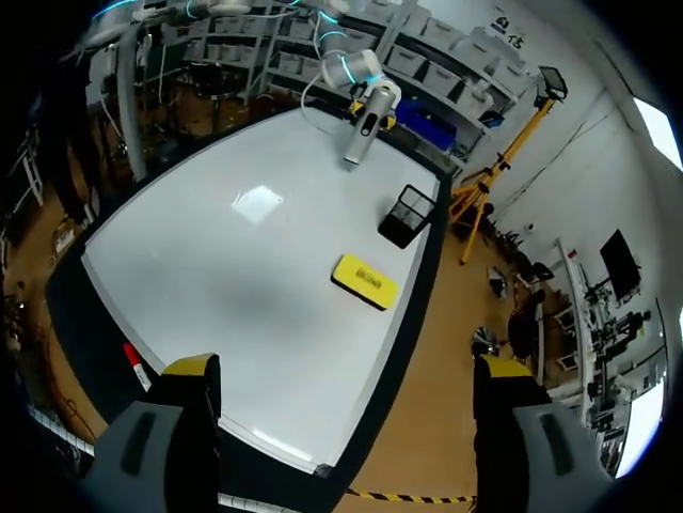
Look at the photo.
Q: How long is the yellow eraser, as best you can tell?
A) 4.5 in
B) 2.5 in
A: A
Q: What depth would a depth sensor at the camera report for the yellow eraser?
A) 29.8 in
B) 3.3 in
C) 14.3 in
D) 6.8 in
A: C
